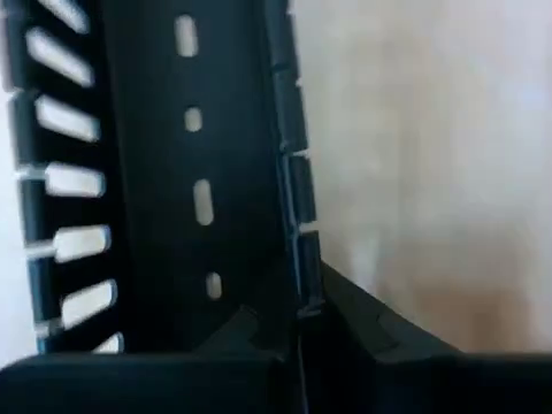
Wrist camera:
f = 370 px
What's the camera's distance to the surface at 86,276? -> ~9.3 centimetres.
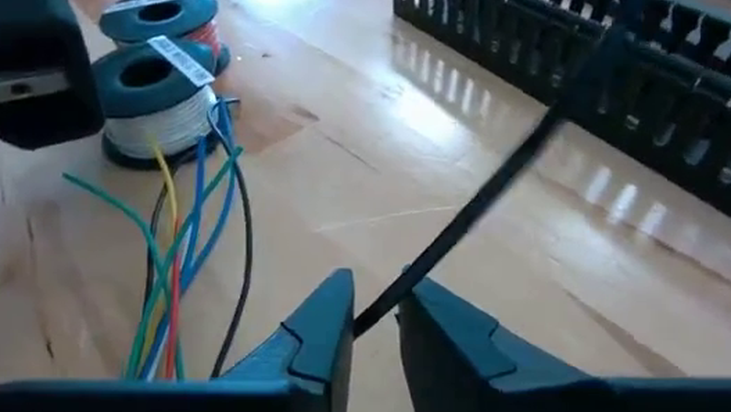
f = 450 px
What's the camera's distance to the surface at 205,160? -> ~20.4 centimetres.
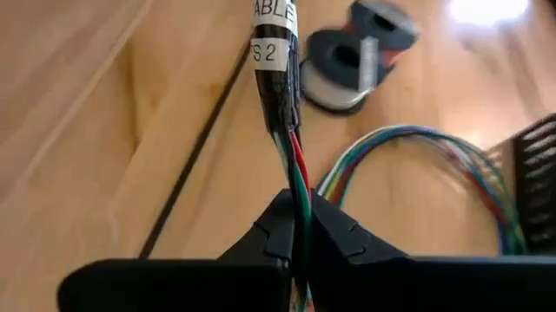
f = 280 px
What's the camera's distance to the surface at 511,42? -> ~31.9 centimetres.
